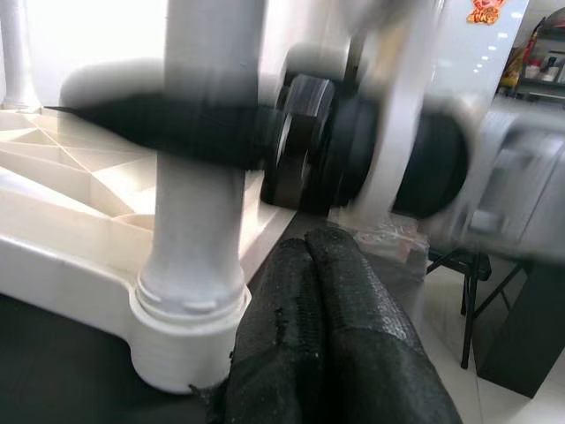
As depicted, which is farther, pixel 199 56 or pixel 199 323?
pixel 199 323

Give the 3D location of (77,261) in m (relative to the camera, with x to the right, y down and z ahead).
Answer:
(-0.118, 0.028, 0.204)

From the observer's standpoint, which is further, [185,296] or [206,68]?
[185,296]

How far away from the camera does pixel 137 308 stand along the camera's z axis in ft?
0.604

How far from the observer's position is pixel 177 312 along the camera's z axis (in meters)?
0.178

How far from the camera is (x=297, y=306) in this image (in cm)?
6.3

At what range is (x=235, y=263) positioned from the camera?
188 millimetres

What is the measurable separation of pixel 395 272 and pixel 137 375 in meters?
0.280

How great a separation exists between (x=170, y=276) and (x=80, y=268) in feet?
0.208

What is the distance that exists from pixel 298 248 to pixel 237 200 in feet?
0.292

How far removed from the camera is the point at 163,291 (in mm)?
179

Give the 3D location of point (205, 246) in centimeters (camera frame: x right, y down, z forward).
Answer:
(-3.8, 1.6, 17.1)

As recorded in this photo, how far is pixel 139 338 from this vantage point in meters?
0.183

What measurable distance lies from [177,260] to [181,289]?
0.015 meters

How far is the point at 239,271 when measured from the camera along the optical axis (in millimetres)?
195

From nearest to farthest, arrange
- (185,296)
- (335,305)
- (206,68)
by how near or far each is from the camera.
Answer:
(335,305), (206,68), (185,296)

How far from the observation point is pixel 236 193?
0.161 m

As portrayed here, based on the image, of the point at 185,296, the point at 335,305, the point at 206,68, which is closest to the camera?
the point at 335,305

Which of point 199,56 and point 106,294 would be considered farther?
point 106,294

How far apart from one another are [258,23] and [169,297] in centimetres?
13.0

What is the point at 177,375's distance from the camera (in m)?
0.185

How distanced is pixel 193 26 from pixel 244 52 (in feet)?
0.069

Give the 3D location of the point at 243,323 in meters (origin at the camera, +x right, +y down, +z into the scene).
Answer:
(-0.008, 0.021, 0.067)
